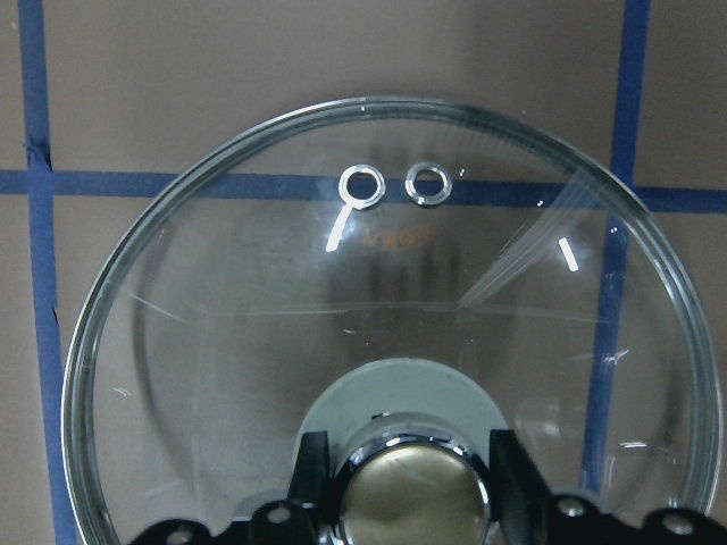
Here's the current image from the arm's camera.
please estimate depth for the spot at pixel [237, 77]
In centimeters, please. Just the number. 20.8
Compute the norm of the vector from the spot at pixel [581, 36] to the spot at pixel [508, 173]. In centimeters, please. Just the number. 6.0
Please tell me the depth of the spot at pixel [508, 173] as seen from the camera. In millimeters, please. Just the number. 210
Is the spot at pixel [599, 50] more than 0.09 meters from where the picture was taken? Yes
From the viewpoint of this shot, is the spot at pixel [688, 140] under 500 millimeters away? Yes
